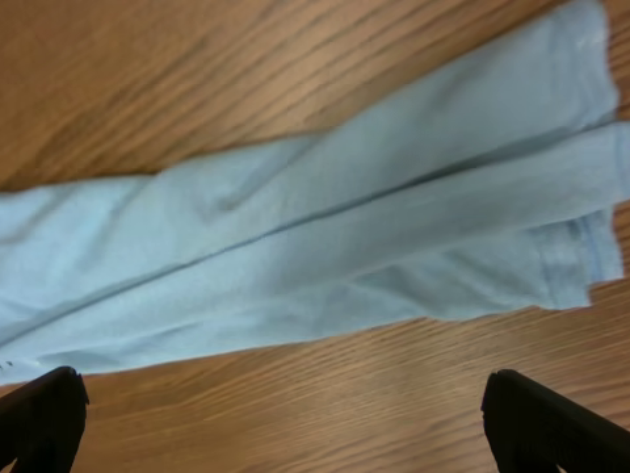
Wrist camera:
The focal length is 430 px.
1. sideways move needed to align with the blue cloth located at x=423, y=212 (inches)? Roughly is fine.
right by 3 inches
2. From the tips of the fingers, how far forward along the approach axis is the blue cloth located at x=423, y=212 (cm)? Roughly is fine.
approximately 16 centimetres
